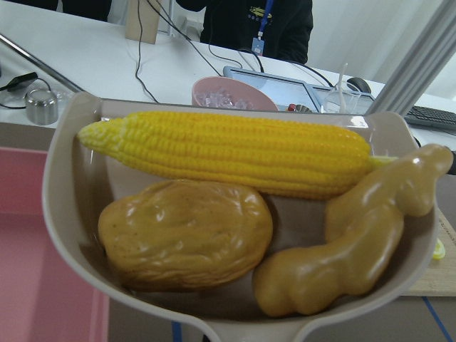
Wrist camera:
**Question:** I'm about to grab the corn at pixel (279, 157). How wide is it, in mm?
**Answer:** 38

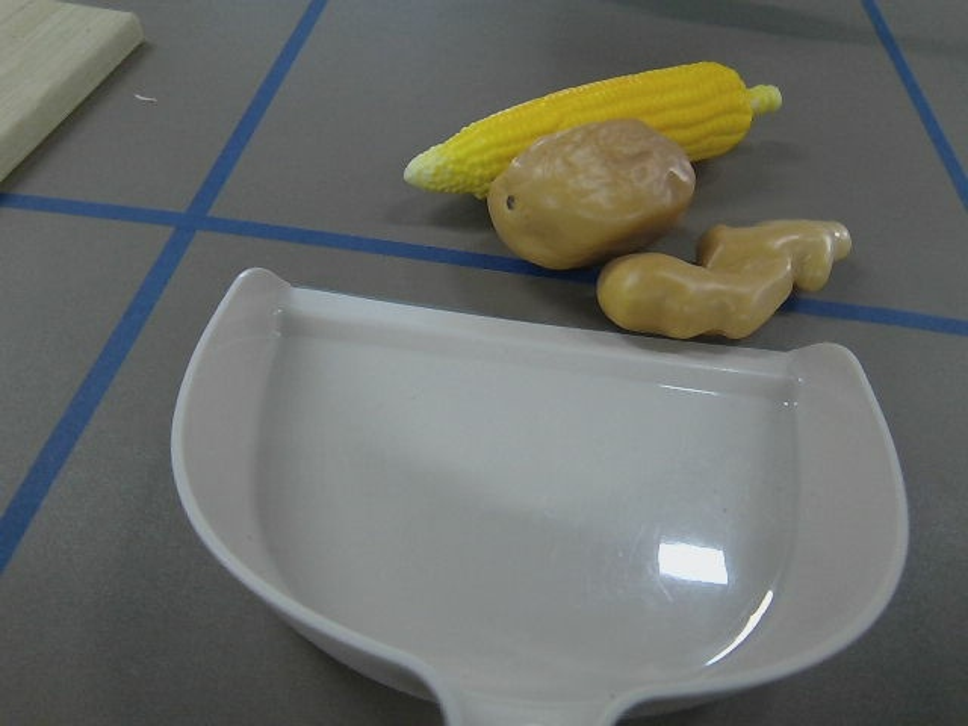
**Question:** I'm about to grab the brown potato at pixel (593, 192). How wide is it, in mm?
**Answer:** 55

